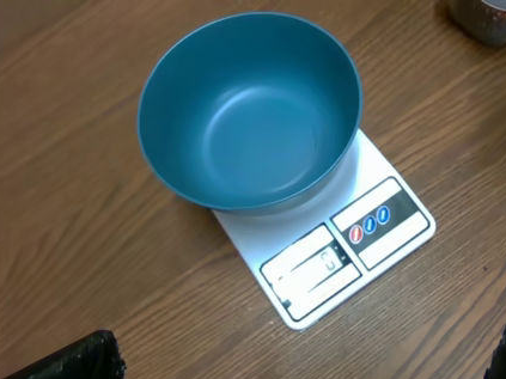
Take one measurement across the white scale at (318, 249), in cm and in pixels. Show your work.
Actual size ≈ 15.2 cm
Edge pixels: (254, 274), (401, 176)
Apparent size = √((401 − 254)² + (274 − 176)²) = 177 px
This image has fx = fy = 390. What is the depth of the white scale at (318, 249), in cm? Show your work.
Depth = focal length × actual size ÷ apparent size = 390 × 15.2 ÷ 177 = 33.5 cm
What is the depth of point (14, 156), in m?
0.411
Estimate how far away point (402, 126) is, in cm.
37.9
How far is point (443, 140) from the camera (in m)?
0.370
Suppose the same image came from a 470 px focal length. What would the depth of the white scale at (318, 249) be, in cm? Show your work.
Depth = focal length × actual size ÷ apparent size = 470 × 15.2 ÷ 177 = 40.4 cm
